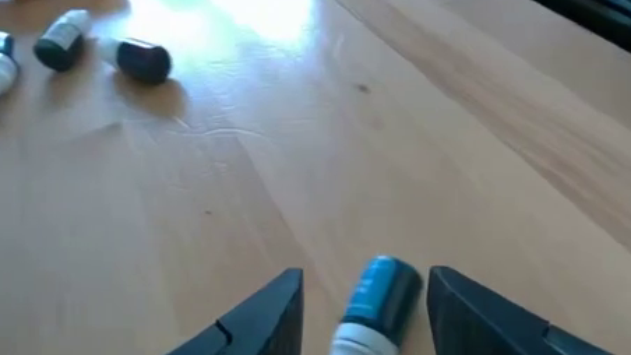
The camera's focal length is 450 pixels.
Comparing how far the white cap at <362, 348> and the small dark food coloring bottle at <143, 60> are from the camera, the nearer is the white cap.
In the real scene, the small dark food coloring bottle at <143, 60> and the white cap at <362, 348> are separated by 192 mm, point to point.
To grasp the small dark food coloring bottle at <143, 60>, the gripper must open about 19 mm.
